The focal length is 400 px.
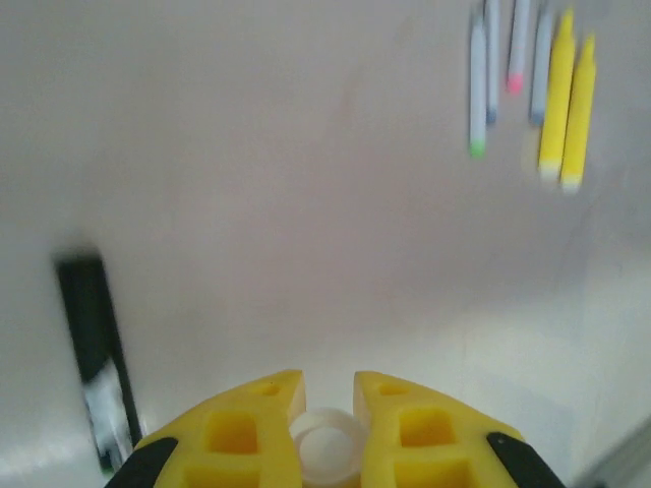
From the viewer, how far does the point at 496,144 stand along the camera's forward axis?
27.8cm

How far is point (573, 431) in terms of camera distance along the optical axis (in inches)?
16.02

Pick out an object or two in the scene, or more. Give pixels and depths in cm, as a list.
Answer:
- white cap (326, 447): 7.5 cm

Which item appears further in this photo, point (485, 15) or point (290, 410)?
point (485, 15)

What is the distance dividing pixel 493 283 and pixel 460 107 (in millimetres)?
129

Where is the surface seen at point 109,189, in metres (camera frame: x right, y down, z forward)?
(-0.080, -0.020, 0.146)

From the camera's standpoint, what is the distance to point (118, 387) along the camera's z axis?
15.1 cm

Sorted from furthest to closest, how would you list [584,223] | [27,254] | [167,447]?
[584,223] → [27,254] → [167,447]

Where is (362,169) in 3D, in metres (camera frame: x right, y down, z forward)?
(0.019, -0.039, 0.213)

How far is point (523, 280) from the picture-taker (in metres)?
0.317

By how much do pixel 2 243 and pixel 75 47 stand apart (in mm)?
71

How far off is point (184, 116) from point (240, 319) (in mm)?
90

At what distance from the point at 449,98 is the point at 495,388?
222 millimetres

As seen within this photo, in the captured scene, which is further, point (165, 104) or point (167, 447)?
point (165, 104)

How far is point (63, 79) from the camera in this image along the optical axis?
13.5 cm

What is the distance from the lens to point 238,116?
0.561ft

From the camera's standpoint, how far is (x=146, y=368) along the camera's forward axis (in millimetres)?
160

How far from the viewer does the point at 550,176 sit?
324 millimetres
